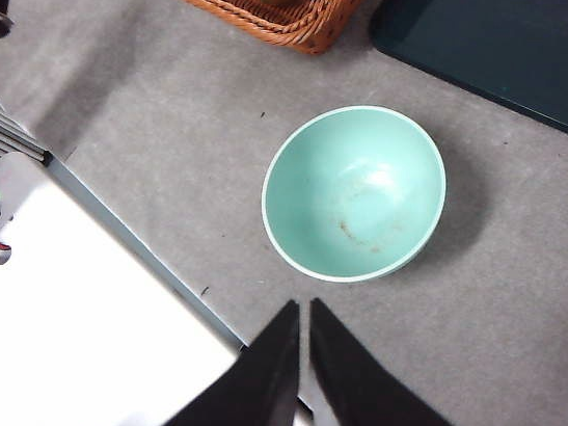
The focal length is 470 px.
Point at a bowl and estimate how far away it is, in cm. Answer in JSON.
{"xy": [354, 194], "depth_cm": 35.3}
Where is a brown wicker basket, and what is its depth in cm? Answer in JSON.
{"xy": [315, 12], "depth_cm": 34.7}
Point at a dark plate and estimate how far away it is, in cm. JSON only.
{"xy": [522, 37], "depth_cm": 34.8}
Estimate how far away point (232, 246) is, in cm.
37.8
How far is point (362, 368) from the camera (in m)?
0.09
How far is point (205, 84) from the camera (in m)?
0.45
